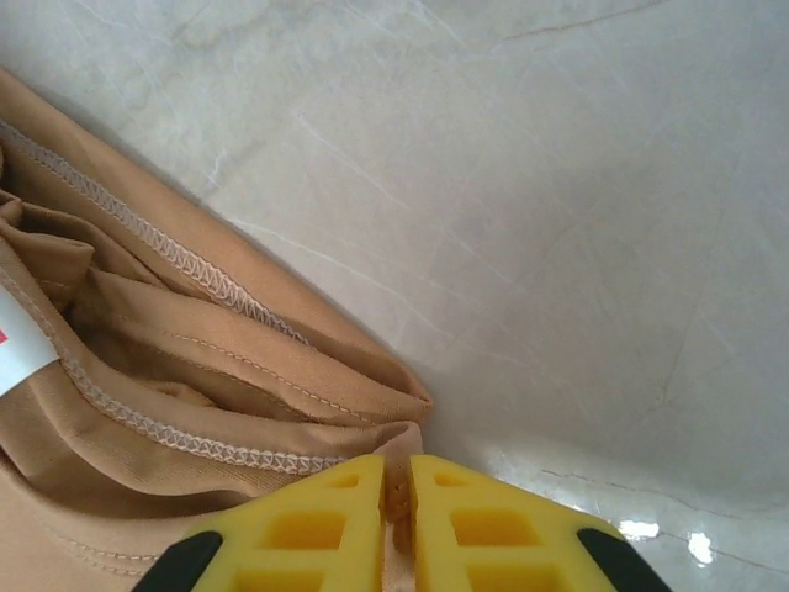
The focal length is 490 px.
Check the distance from my fingertips to the white label.
8.3 centimeters
Estimate the left/right move needed to align the gripper with the fabric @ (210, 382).
Left by 4.6 centimeters
How far forward, along the gripper's axis, is the fabric from the tips of the jaws?
3.0 centimeters
